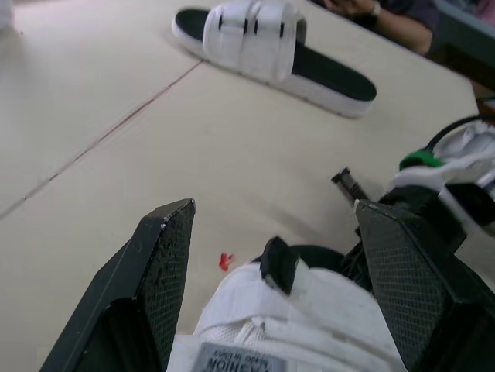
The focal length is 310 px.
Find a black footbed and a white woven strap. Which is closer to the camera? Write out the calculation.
Black footbed: pixel (305, 62), depth ≈ 33.8 cm
White woven strap: pixel (250, 35), depth ≈ 29.6 cm
Comparison: 29.6 < 33.8
Closer to the camera: white woven strap
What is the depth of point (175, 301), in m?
0.079
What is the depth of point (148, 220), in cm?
7.4
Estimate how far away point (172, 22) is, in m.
0.343
